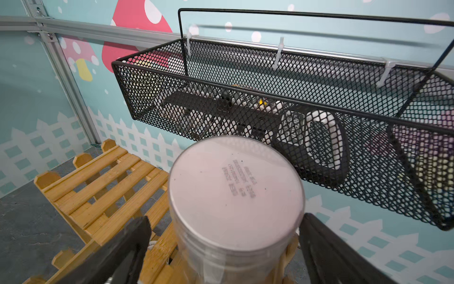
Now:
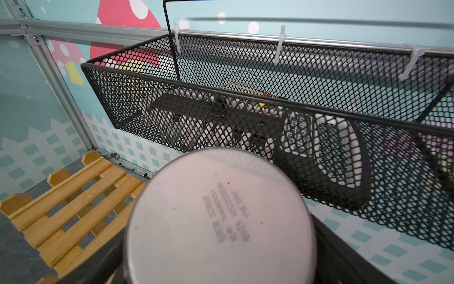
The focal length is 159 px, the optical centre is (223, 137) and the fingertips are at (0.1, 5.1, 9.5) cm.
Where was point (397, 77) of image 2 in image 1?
[375, 84]
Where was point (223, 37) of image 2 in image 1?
[230, 44]
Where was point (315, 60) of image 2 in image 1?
[308, 67]
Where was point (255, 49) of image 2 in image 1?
[257, 55]
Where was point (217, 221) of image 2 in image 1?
[232, 183]
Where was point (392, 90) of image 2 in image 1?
[371, 94]
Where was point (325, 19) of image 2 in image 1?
[317, 33]
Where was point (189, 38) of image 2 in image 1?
[199, 43]
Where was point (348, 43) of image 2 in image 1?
[336, 54]
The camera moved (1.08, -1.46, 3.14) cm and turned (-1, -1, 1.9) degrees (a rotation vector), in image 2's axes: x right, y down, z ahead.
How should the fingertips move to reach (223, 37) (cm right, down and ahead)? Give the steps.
Match in image 1: (230, 44)
Lens distortion: small
Corrected for the turn = (230, 44) rotated by (1, 1, -1.9) degrees = (230, 40)
Disparity in x = 230 − 223 = 7 px, too small to triangulate
Depth by eye ≈ 24.2 cm
Right of the camera ≈ 0.0 cm
Down from the camera ≈ -14.2 cm
Offset = (right, down, depth) − fingertips = (0.0, -14.2, 24.2) − (0.1, 5.1, 9.5) = (-0.1, -19.3, 14.7) cm
Between the fingers? no
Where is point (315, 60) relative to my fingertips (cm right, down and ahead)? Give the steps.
Match in image 1: (308, 67)
Lens distortion: small
Corrected for the turn = (308, 67) rotated by (1, 1, -1.9) degrees = (310, 60)
Disparity in x = 310 − 315 = -5 px, too small to triangulate
Depth by eye ≈ 20.8 cm
Right of the camera ≈ 12.1 cm
Down from the camera ≈ -9.4 cm
Offset = (right, down, depth) − fingertips = (12.1, -9.4, 20.8) − (0.1, 5.1, 9.5) = (12.0, -14.5, 11.3) cm
Between the fingers? no
